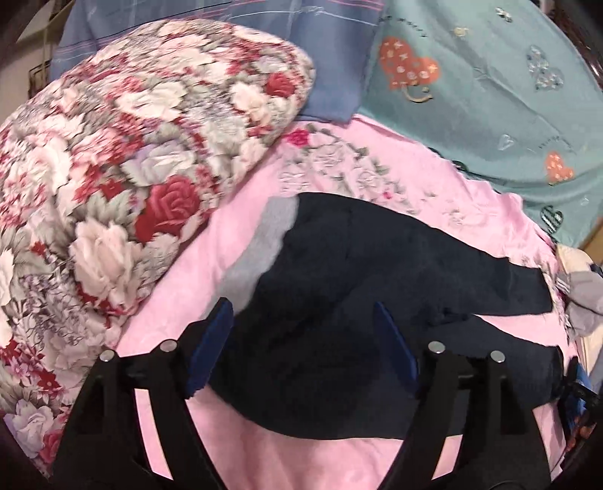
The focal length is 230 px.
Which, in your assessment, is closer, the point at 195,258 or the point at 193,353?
the point at 193,353

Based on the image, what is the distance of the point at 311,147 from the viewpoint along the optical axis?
0.402 meters

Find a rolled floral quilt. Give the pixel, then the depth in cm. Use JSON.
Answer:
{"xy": [113, 189], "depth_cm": 13.7}

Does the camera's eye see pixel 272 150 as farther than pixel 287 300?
Yes

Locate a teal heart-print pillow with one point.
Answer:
(490, 94)

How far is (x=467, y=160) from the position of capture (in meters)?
0.481

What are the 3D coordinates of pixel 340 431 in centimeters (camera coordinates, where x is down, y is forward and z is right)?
(15.3, 13.7, 3.1)

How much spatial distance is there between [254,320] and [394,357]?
0.127 metres

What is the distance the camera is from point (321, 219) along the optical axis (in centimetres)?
26.8

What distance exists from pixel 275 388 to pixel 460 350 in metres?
0.222

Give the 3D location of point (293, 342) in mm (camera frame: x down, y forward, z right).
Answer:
(84, 177, -7)

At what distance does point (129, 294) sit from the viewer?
152mm

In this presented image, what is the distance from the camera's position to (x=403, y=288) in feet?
0.819

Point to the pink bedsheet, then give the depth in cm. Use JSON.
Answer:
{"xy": [211, 264], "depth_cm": 22.8}

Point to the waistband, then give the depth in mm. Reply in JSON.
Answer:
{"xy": [264, 241], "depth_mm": 232}

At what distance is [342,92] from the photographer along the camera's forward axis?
425 mm

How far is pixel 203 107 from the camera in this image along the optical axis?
0.224 meters

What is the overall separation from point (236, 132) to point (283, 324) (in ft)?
0.737

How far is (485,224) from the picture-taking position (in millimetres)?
376

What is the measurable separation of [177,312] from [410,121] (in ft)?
2.061

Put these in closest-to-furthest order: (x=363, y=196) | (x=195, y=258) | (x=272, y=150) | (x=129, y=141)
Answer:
(x=129, y=141) → (x=195, y=258) → (x=363, y=196) → (x=272, y=150)
